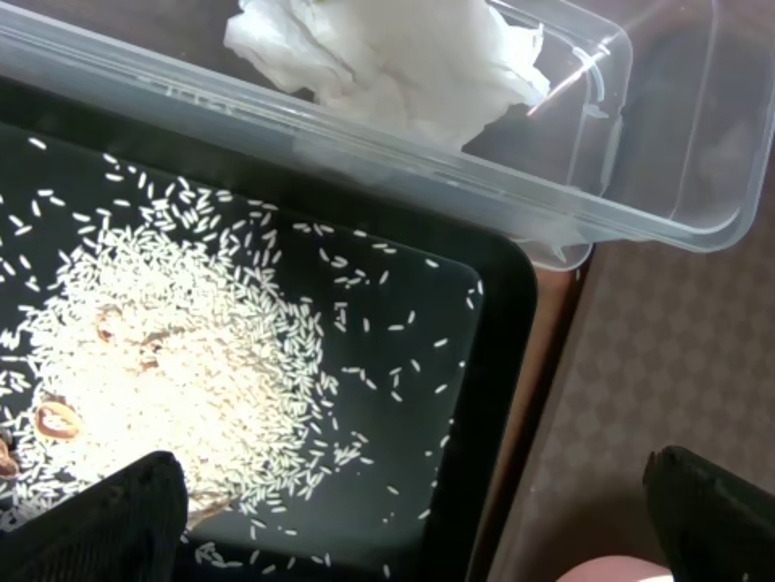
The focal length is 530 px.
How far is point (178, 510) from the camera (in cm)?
9.6
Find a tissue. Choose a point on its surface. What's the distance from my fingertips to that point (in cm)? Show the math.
Where the fingertips would meet: at (407, 478), depth ≈ 9.5 cm
Tissue: at (417, 65), depth ≈ 23.5 cm
Forward = object depth − fingertip depth = 23.5 − 9.5 = 14.0 cm
Right of the fingertips ≈ 0.3 cm
Down from the fingertips ≈ -13.5 cm
Straight-line distance = √(forward² + right² + down²) = √(14.0² + 0.3² + (-13.5)²) = 19.5 cm
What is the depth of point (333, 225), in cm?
25.2
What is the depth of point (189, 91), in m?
0.147
